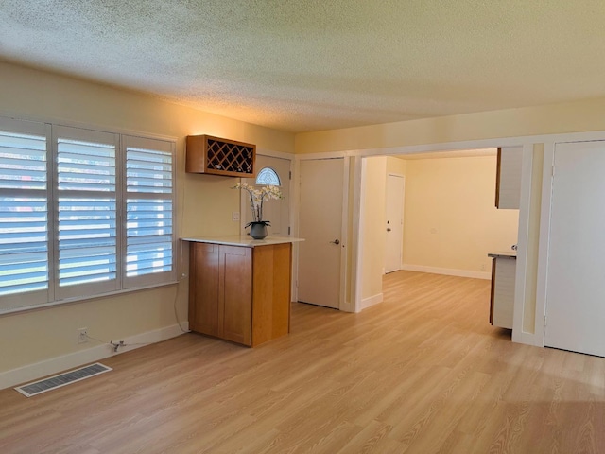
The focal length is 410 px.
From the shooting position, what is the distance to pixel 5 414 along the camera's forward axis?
2.71 m

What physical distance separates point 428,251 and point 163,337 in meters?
6.23

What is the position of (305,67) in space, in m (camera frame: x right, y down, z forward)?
(0.02, -1.19, 3.08)

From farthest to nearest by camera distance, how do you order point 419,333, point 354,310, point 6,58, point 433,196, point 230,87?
point 433,196, point 354,310, point 419,333, point 230,87, point 6,58

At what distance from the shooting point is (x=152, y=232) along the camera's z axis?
408cm

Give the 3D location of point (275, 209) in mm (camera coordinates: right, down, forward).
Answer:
(-364, -236, 5598)

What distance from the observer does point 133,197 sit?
153 inches

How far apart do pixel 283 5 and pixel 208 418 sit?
8.25 ft

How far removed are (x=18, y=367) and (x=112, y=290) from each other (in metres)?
0.89

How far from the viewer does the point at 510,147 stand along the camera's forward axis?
4.31m

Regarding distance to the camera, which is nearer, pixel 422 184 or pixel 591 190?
pixel 591 190

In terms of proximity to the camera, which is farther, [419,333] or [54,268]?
[419,333]

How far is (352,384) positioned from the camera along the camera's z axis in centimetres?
327

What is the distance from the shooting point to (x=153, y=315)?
418 cm

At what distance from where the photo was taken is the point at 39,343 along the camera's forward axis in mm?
3322

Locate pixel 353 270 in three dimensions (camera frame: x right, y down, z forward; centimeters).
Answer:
(67, 58, 546)

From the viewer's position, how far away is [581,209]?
13.0ft

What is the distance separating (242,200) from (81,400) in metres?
2.78

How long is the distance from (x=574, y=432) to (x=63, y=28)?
4.00 meters

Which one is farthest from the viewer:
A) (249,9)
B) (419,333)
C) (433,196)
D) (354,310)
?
(433,196)

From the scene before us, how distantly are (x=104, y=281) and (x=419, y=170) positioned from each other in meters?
6.98

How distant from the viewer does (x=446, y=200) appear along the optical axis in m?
8.59

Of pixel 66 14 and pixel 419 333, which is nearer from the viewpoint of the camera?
pixel 66 14
